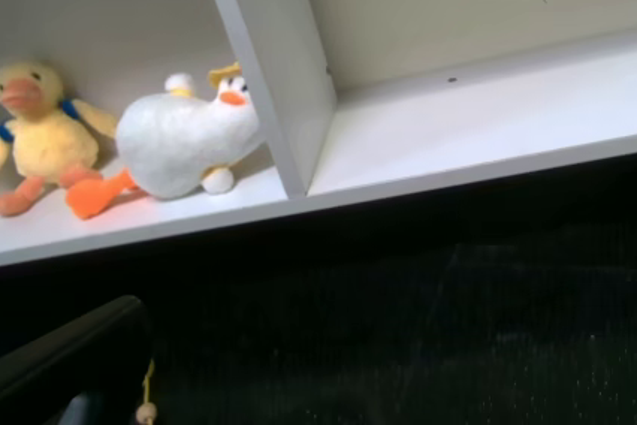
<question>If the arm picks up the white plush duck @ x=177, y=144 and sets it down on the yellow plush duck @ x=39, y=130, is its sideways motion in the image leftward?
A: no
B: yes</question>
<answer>B</answer>
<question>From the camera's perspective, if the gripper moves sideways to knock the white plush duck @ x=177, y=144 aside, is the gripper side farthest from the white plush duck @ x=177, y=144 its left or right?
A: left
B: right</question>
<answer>B</answer>
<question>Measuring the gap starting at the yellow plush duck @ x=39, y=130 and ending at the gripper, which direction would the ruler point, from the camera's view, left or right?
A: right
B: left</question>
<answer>A</answer>
